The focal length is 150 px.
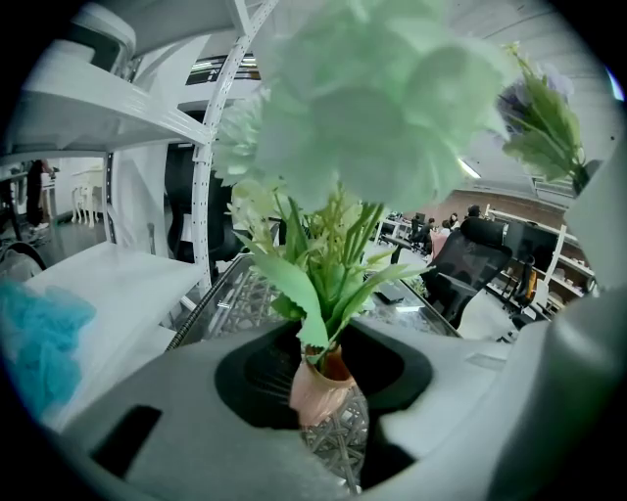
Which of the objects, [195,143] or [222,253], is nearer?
[195,143]

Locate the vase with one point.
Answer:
[321, 387]

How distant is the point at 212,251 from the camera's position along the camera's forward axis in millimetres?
751

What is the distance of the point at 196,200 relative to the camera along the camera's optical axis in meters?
0.362

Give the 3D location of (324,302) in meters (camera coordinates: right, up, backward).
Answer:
(0.005, -0.038, -0.102)

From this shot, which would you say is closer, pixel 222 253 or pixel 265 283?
pixel 265 283

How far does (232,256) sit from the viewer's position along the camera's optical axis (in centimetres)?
86.7

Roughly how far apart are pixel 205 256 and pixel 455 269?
1.318 metres

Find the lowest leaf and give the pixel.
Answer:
(311,328)

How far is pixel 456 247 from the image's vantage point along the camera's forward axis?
804mm

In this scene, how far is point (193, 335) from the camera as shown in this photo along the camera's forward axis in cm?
18.8

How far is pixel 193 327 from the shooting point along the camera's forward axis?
0.658 feet

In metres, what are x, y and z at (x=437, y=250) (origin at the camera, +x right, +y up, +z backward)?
(1.406, -0.002, -1.464)

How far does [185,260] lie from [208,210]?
34.8 cm

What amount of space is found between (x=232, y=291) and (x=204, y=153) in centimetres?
39.6

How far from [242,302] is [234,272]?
0.128m

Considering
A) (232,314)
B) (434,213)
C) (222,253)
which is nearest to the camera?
(232,314)

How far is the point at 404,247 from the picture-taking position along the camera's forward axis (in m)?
0.964

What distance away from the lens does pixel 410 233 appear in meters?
3.744
